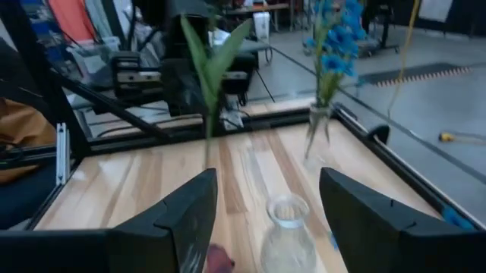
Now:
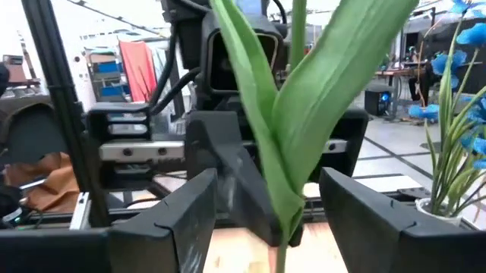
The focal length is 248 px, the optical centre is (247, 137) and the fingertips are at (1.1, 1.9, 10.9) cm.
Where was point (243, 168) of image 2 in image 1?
[193, 87]
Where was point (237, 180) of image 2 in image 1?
[191, 91]
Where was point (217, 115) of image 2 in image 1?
[178, 60]
